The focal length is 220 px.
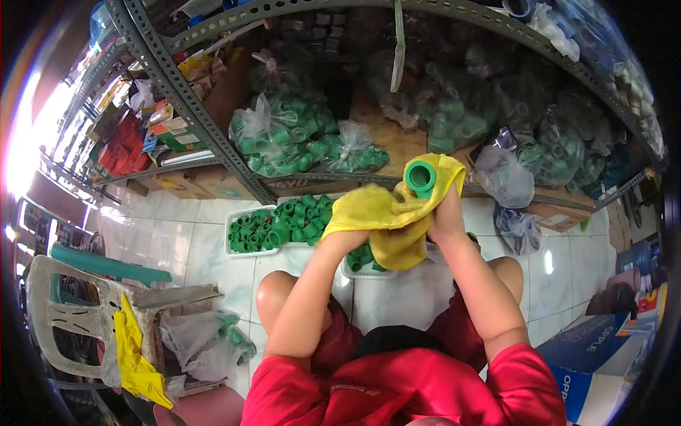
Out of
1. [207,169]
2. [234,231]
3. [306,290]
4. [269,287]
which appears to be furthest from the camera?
[234,231]

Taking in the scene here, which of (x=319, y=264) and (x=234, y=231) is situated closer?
(x=319, y=264)

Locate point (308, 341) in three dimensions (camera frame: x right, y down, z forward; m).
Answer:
(-0.057, 0.195, 0.305)

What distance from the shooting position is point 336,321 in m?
0.415

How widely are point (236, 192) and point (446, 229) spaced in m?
0.865

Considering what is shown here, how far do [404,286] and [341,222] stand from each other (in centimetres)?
55.1

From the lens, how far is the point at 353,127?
1.852 feet

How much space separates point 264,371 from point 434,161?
406mm

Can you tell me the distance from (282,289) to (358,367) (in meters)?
0.202

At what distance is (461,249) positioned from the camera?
11.76 inches

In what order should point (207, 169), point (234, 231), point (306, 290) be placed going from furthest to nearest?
point (234, 231) → point (207, 169) → point (306, 290)

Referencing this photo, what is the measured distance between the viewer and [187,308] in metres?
0.795

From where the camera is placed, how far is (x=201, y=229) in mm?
917

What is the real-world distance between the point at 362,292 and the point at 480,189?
0.550 metres

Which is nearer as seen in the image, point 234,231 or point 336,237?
point 336,237

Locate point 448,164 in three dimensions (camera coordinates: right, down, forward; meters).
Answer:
(0.159, -0.083, 0.300)

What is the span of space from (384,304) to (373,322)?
3.06 inches

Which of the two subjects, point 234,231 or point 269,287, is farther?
point 234,231

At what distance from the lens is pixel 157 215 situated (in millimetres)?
1003

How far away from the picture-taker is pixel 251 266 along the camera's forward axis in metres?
0.850

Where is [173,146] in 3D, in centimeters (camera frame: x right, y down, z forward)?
(-62.7, -26.6, 59.2)

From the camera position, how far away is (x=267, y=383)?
0.699 ft

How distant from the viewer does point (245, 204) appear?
988 millimetres
